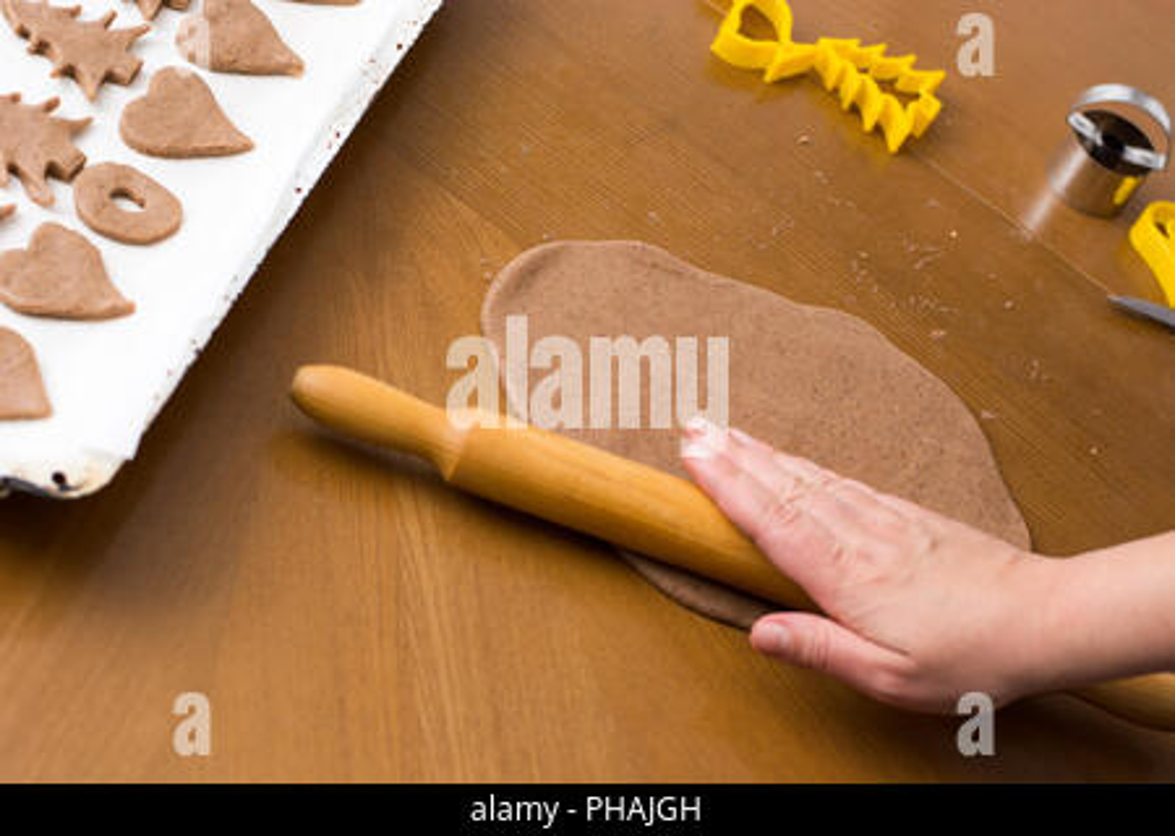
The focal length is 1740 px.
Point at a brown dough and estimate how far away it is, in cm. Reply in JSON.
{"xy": [766, 385], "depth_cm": 82.7}
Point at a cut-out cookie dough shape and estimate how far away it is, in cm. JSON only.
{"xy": [181, 121], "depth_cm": 83.5}
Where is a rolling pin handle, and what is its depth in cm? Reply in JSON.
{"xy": [377, 414], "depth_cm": 74.5}
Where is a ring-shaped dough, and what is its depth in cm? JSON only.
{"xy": [118, 218], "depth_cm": 80.0}
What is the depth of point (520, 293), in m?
0.835
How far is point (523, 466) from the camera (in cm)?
74.2
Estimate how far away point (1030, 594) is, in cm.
72.9
